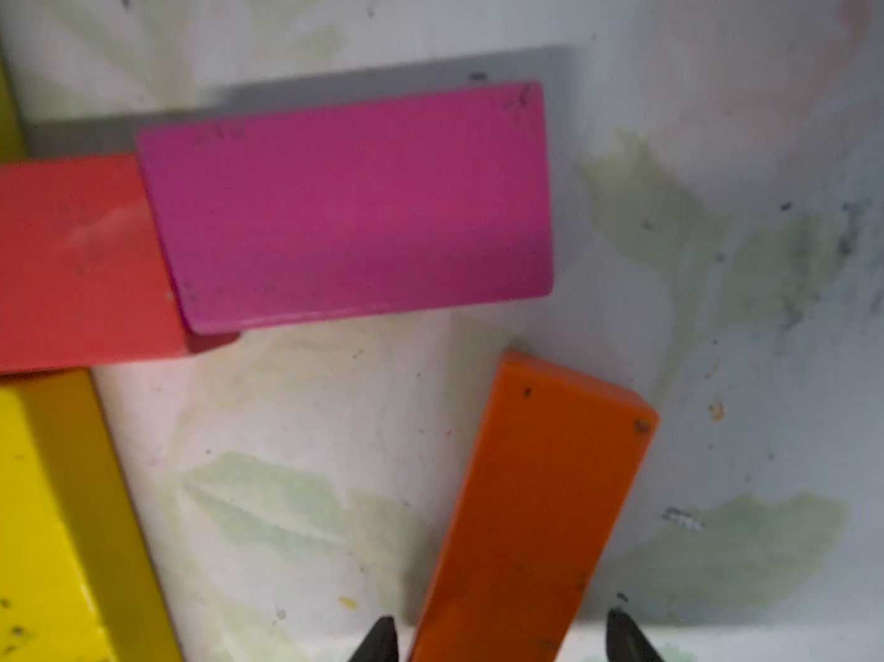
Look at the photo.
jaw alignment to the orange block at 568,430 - Right by 1 centimetre and up by 5 centimetres
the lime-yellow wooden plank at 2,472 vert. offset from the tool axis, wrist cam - Up by 4 centimetres
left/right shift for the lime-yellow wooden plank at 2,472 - Left by 9 centimetres
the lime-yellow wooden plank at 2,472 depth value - 8 centimetres
